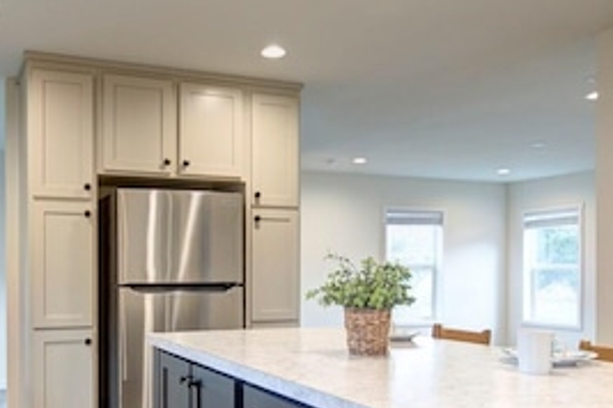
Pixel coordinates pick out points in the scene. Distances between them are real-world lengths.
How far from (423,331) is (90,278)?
6.32ft

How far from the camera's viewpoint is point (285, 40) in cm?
386

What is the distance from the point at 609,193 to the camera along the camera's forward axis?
12.0 feet

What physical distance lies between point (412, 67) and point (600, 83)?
1.06 m

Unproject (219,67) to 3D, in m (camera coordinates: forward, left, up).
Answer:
(4.34, 0.53, 0.79)

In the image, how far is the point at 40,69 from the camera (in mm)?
3989

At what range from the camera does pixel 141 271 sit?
3.97 metres

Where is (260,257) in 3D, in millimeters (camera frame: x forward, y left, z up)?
(4522, 300, -357)

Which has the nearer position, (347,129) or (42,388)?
(42,388)

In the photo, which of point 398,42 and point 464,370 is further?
point 398,42

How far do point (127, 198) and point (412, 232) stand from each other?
5.59 metres

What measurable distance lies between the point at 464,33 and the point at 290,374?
2.53 m

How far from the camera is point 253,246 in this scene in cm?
451

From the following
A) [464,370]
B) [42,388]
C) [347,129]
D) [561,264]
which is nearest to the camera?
[464,370]

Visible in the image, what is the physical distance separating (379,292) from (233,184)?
2.44m

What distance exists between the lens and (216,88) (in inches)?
177

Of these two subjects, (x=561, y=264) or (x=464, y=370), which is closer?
(x=464, y=370)

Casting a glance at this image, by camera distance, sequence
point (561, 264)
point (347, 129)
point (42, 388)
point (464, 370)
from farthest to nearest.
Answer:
point (561, 264) → point (347, 129) → point (42, 388) → point (464, 370)

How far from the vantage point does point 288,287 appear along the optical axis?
15.1 ft

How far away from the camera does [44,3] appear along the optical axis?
3.28 meters

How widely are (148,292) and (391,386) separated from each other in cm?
261

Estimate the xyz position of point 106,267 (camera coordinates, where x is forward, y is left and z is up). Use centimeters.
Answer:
(414, 119, -38)

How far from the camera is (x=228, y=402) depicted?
83.6 inches
